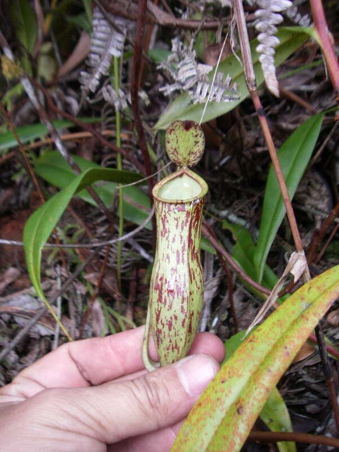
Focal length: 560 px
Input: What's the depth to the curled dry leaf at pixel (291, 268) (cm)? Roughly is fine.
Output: Somewhere near 27 cm.
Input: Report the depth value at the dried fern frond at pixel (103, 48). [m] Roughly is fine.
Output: 0.34 m from the camera.
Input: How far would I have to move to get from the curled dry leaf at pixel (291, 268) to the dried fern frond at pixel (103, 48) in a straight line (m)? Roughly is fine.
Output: Looks like 0.18 m.
